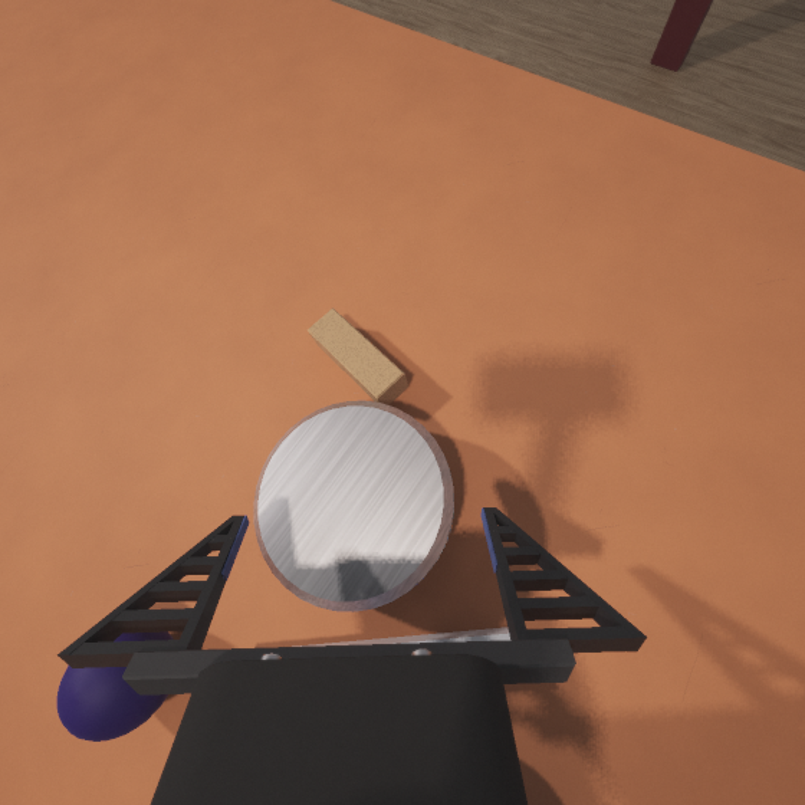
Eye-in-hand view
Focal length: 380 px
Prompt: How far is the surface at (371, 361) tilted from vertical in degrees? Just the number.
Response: 90

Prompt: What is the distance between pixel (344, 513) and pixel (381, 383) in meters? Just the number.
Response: 0.065

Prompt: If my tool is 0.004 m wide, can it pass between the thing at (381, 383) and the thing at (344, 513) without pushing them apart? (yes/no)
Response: yes

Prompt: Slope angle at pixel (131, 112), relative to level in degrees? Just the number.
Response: 0

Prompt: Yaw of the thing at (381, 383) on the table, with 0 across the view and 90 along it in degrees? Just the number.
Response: 46

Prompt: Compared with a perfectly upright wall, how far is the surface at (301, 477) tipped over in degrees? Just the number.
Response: 90

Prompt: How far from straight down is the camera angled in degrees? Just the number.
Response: 21

